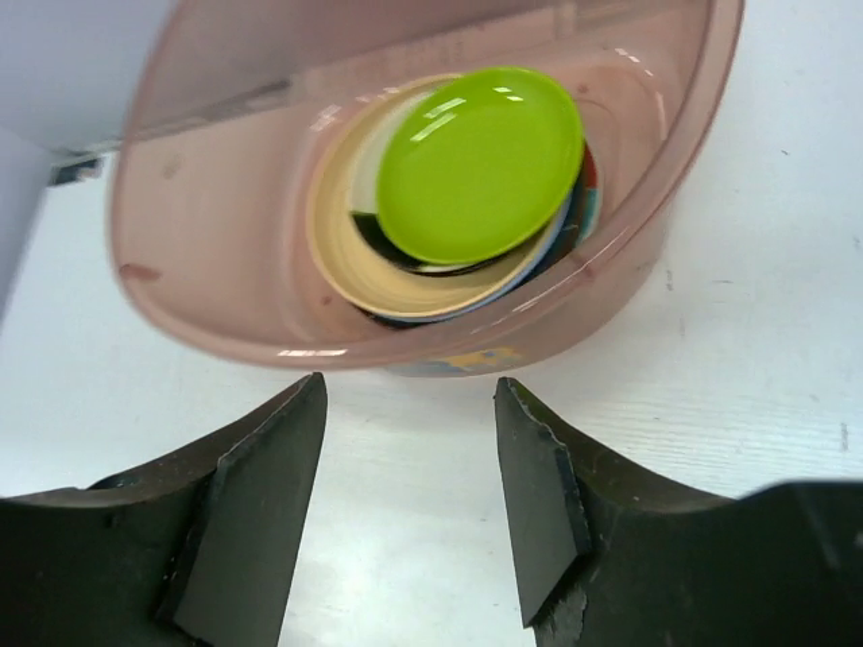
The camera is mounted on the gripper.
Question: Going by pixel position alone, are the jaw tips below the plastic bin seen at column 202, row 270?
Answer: Yes

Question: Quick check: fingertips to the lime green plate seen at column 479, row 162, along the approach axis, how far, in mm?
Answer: About 237 mm

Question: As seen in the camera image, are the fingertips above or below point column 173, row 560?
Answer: Above

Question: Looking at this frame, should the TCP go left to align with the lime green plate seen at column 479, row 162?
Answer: No

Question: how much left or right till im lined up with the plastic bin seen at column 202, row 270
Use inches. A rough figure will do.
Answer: Left: 7 in

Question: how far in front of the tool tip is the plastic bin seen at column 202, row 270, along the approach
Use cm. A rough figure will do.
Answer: About 20 cm

